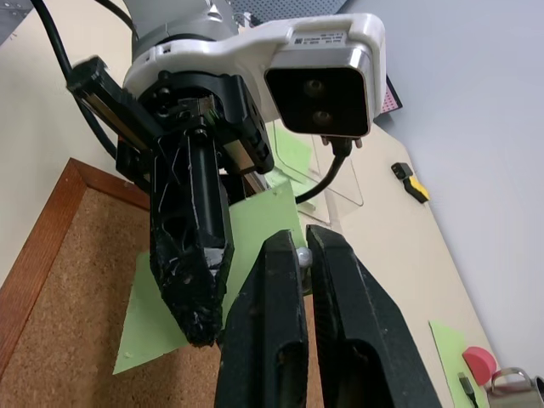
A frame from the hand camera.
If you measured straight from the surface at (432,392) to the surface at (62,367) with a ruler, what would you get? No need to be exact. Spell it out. one hundred eighty millimetres
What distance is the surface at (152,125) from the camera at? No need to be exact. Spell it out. one hundred seventeen millimetres
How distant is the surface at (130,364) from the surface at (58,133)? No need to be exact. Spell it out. one hundred ninety-seven millimetres
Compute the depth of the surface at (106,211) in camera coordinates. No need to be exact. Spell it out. two hundred twenty-nine millimetres
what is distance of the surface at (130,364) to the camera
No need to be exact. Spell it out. one hundred eight millimetres
